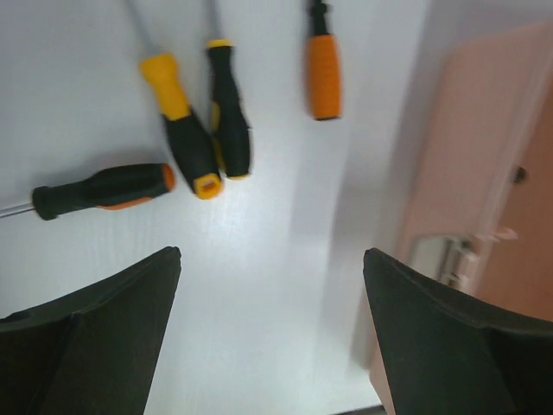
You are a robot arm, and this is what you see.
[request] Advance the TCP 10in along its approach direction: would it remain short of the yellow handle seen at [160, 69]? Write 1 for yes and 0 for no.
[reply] 0
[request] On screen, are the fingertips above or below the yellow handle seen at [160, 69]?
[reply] below
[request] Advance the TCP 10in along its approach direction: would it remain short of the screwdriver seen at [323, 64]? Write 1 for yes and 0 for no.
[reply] 0
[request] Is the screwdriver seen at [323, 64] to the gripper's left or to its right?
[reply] right
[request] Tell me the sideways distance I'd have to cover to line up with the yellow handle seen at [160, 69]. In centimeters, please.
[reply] 7.6cm left
